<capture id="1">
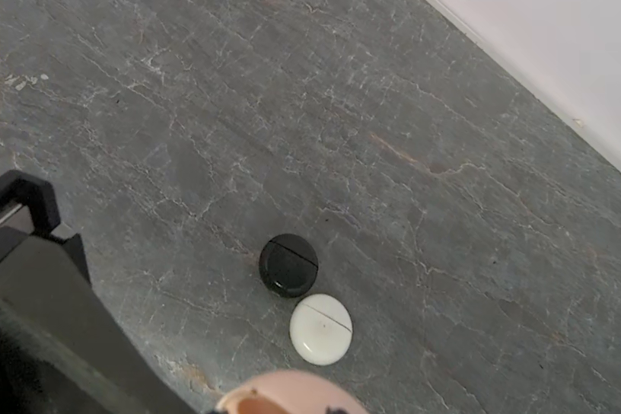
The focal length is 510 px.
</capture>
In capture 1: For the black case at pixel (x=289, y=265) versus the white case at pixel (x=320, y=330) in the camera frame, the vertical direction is up.
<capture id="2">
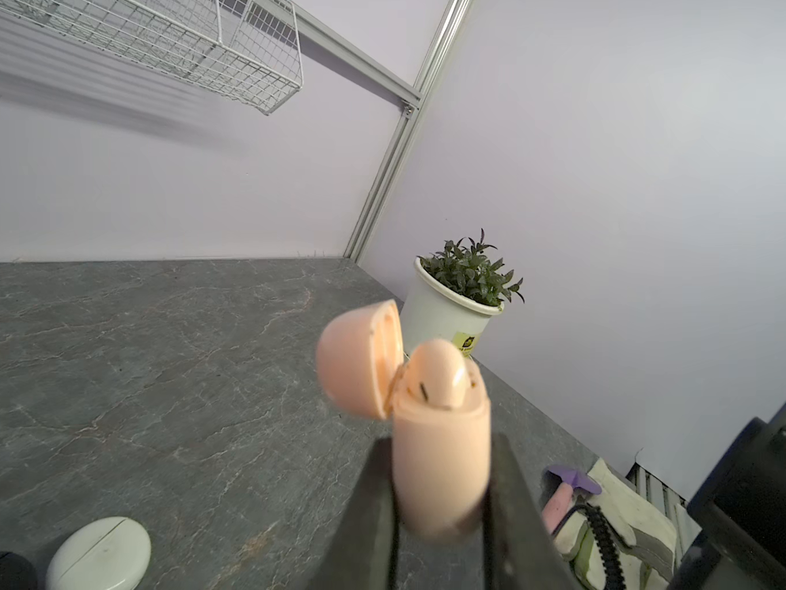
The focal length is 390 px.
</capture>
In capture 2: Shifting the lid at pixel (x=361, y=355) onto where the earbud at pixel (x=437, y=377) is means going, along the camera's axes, 1.6 centimetres right, 0.3 centimetres down and 0.4 centimetres back.
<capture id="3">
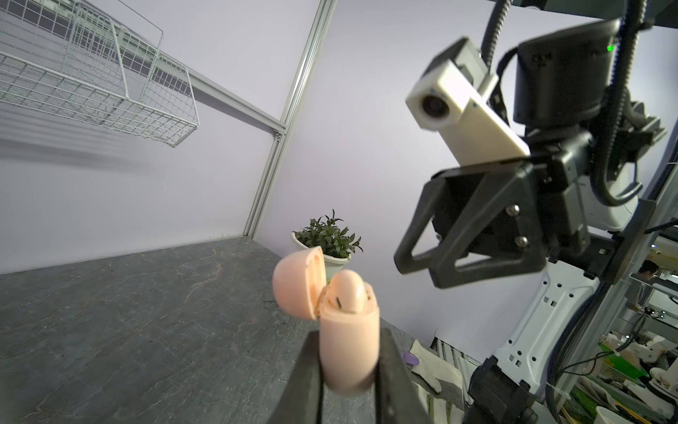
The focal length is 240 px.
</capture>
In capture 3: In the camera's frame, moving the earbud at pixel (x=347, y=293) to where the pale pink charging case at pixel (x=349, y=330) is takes 0.1 centimetres right, 0.9 centimetres down and 0.5 centimetres back.
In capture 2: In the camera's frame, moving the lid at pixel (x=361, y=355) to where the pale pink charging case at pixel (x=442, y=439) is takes 1.7 centimetres right, 1.2 centimetres down and 1.0 centimetres back.
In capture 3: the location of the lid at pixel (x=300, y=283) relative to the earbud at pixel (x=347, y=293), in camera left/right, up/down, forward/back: 1.6 centimetres left, 0.2 centimetres up and 0.4 centimetres forward
